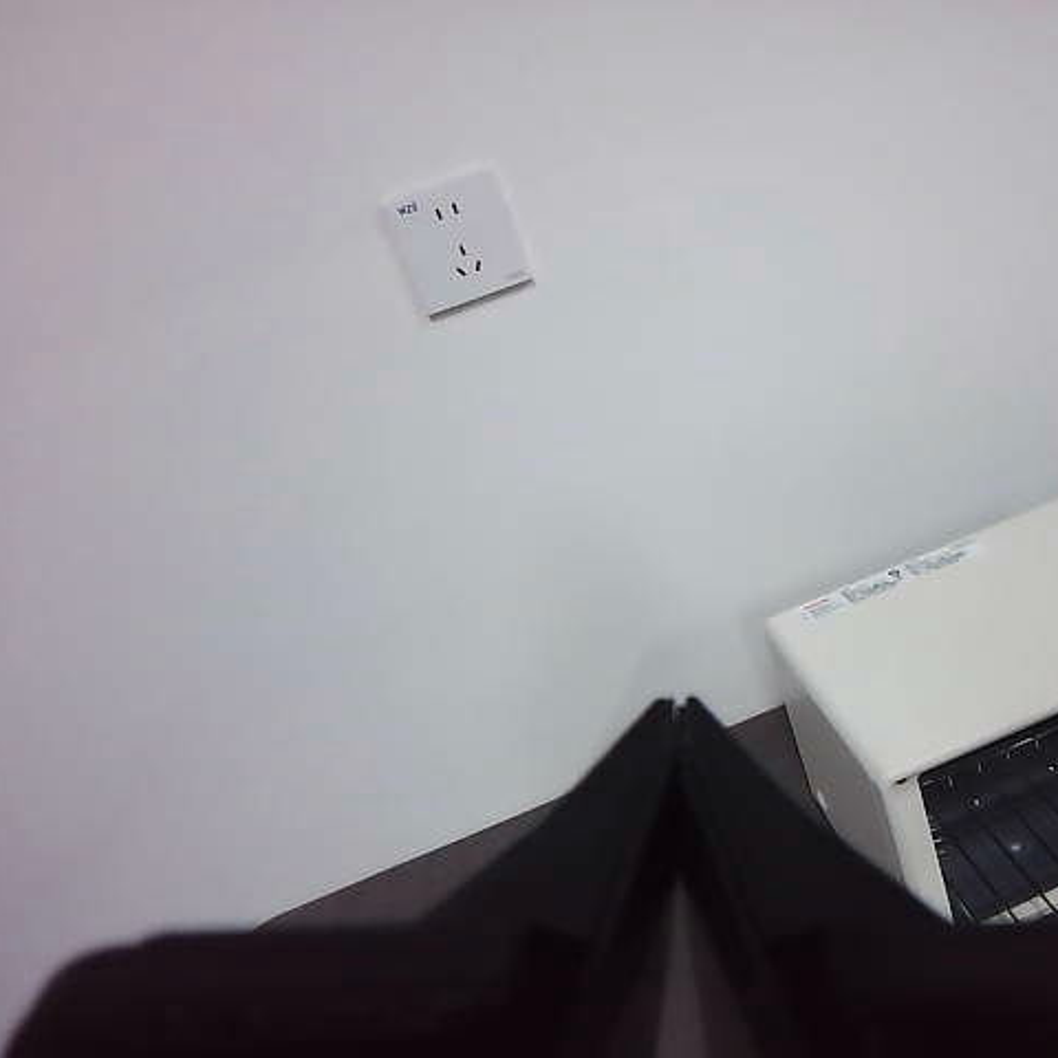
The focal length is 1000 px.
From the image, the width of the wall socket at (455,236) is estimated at 8.9 cm.
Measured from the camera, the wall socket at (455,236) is 75.6 cm away.
